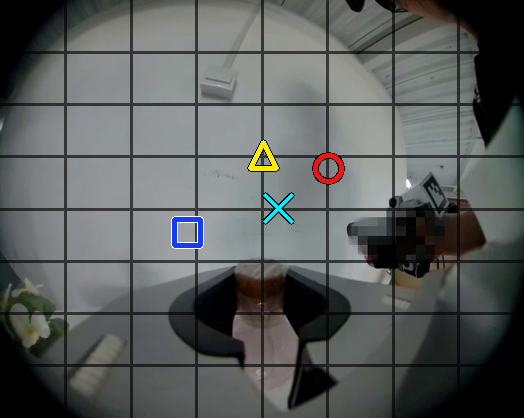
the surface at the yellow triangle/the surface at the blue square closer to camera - the surface at the blue square
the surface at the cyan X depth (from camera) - 36.8 centimeters
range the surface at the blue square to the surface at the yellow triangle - 29.1 centimeters
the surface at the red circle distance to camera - 42.1 centimeters
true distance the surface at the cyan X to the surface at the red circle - 25.7 centimeters
